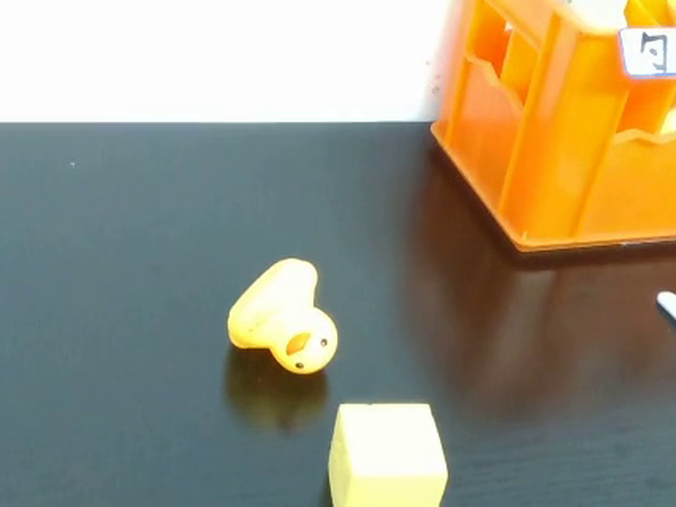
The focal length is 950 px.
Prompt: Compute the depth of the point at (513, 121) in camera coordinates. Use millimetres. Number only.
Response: 541

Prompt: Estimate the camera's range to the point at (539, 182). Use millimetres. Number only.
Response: 520

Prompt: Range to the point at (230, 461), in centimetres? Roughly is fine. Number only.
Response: 39

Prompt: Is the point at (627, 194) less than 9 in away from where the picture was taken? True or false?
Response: false

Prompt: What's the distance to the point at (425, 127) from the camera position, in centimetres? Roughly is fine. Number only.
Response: 66

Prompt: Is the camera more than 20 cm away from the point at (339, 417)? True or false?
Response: true

